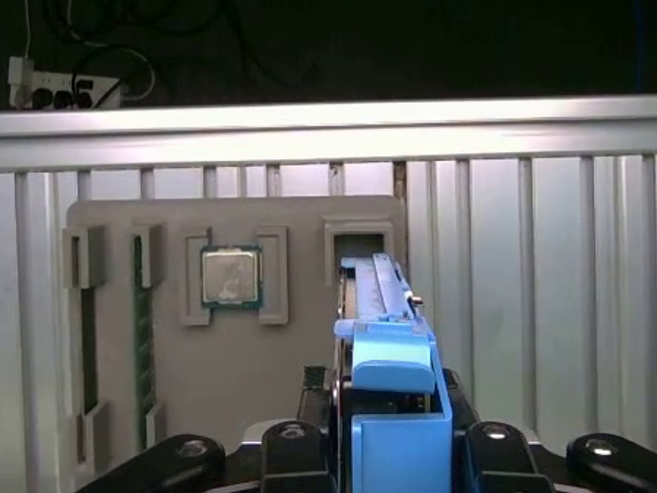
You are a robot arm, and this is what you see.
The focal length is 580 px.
Input: With left and right reversed by mistake, which of the power strip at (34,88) or the processor chip at (228,266) would be picked as 'the one on the left'?
A: the power strip
B: the processor chip
Output: B
Input: Once the image is turned upside down by a half-turn rotation, is the processor chip at (228,266) on the right or left of the power strip?
A: right
B: left
Output: B
